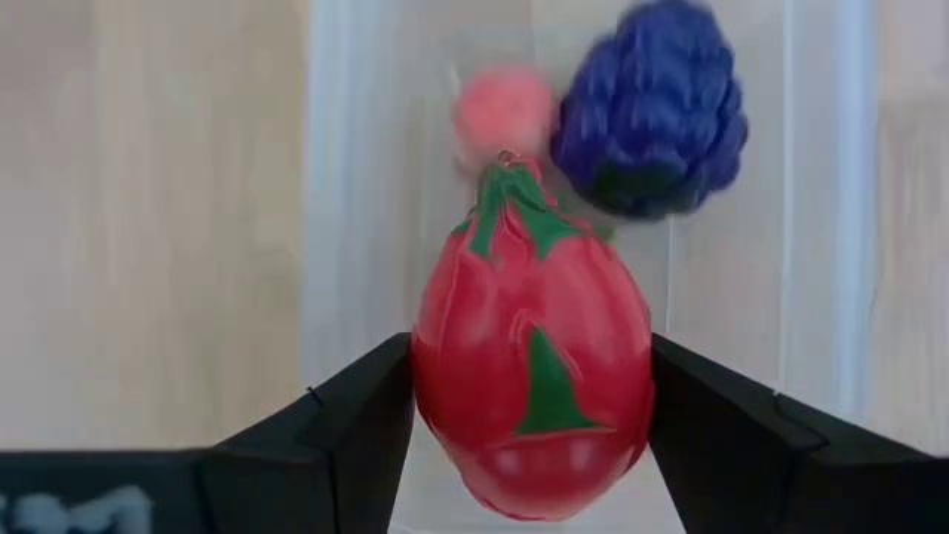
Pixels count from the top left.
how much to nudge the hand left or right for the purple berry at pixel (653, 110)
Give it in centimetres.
right by 3.0 cm
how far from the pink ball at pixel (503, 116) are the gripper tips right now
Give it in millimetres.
around 62 mm
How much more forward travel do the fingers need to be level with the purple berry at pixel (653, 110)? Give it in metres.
around 0.022 m
